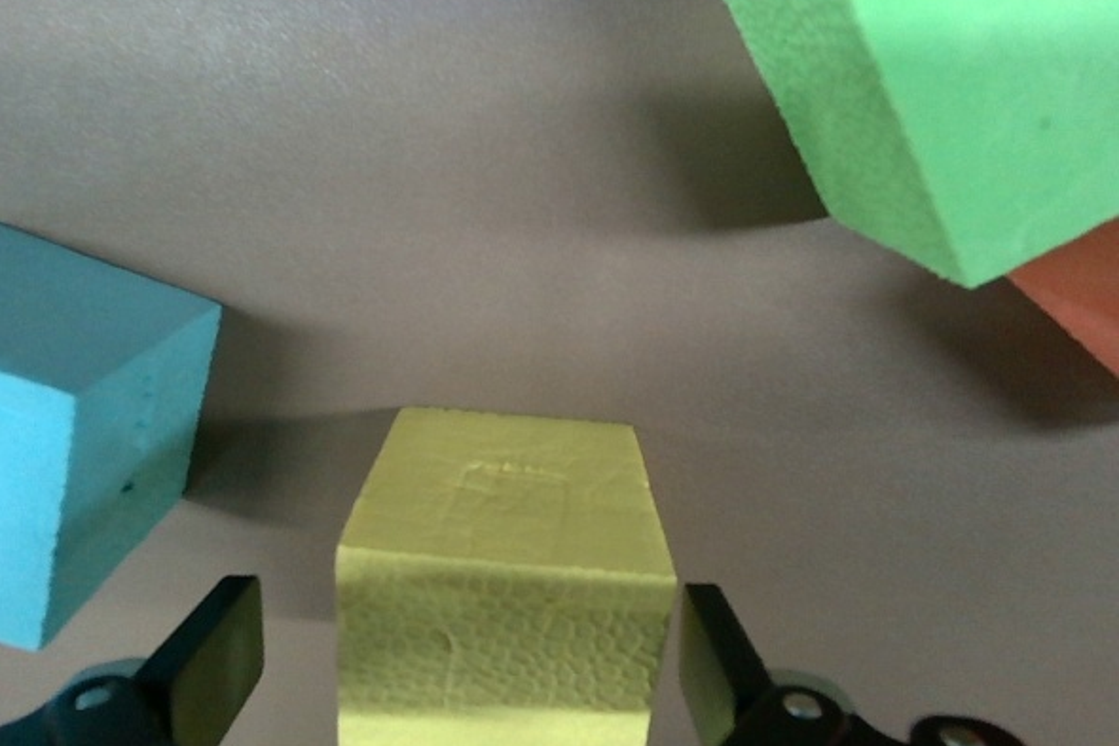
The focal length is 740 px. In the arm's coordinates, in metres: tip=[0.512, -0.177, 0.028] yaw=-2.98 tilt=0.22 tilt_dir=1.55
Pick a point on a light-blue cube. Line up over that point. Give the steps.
Light-blue cube: pixel (38, 424)
Going straight down, the gripper lands at: (471, 622)
Gap right in the picture: about -0.069 m
Gap up in the picture: about 0.059 m
Picture right, in the arm's axes = (cos(yaw), sin(yaw)) = (cos(-2.98), sin(-2.98)) = (-0.987, -0.161)
Picture up, in the arm's axes = (-sin(yaw), cos(yaw)) = (0.161, -0.987)
Move = gap right * picture right + gap up * picture up = -0.069 * (-0.987, -0.161) + 0.059 * (0.161, -0.987) = (0.078, -0.047) m
New position = tip + move = (0.512, -0.177) + (0.078, -0.047) = (0.590, -0.224) m
Length of the move = sqrt(0.078^2 + (-0.047)^2) = 0.091 m
Lined up before moving (within 0.02 m)? 0.091 >= 0.02, so no
